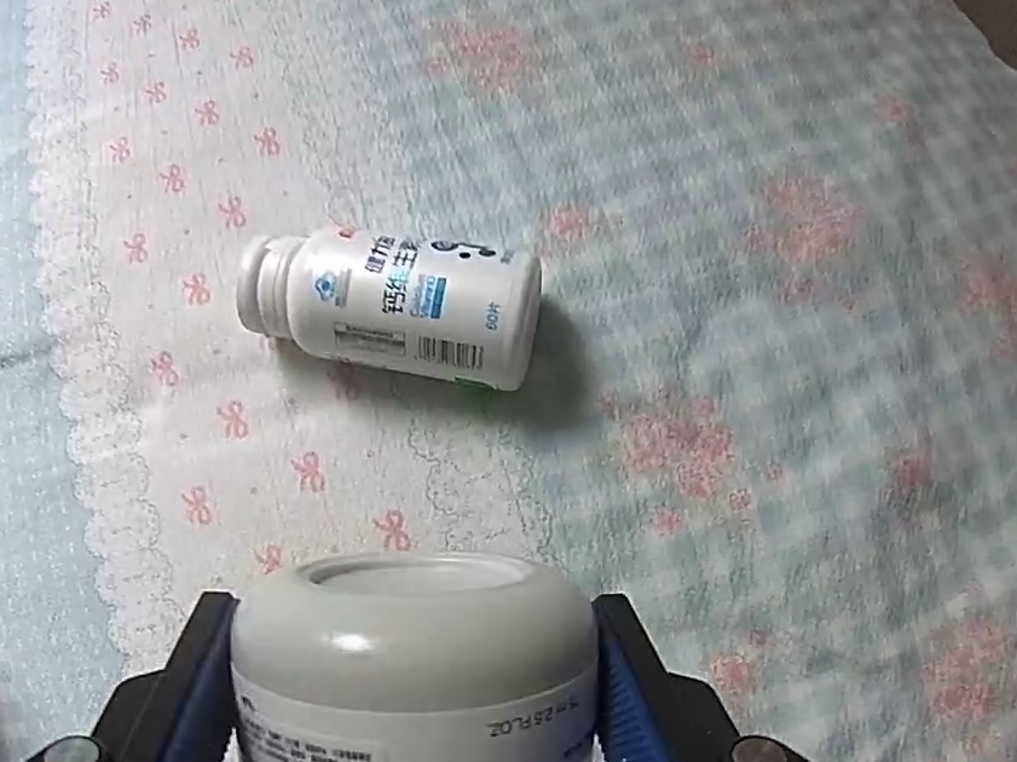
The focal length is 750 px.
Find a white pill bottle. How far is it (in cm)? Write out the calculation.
Pixel: (438, 310)
Endpoints: (376, 365), (398, 236)
Apparent size = sqrt((398 - 376)^2 + (365 - 236)^2) = 131 px
Real size: about 4.5 cm
Depth = focal length * real size / apparent size = 750 * 4.5 / 131 = 25.8 cm
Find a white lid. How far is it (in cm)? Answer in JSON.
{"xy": [370, 631], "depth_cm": 8.7}
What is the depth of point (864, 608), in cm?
22.5
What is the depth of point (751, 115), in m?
0.28
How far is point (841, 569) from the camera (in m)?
0.23
